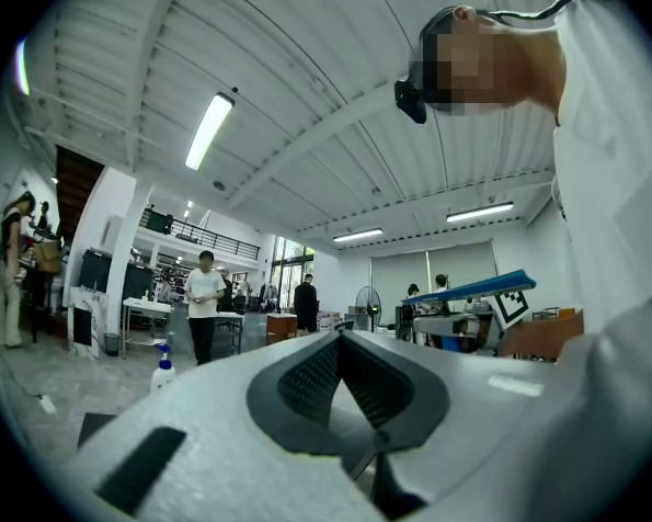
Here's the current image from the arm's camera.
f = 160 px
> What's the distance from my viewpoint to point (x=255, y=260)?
529.1 centimetres
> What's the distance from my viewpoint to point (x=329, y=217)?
355.7 centimetres
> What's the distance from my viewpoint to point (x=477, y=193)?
187.4 centimetres
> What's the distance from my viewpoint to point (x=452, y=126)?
117.0 centimetres
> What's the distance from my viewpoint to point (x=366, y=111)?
110.2 centimetres
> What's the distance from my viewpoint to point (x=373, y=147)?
168.3 centimetres
